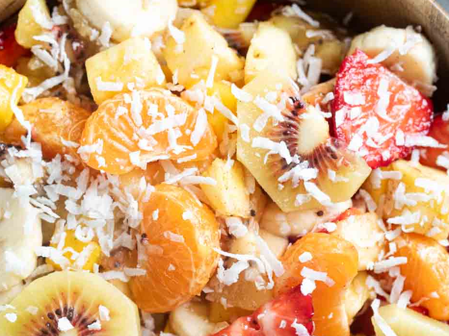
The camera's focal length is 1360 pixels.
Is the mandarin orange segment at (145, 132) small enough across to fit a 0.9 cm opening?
no

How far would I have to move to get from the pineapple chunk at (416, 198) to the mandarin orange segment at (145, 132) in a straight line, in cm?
8.7 cm

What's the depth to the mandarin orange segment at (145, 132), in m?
0.414 m

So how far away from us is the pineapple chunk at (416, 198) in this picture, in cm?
42.5 cm

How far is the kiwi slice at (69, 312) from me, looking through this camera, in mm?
414 mm

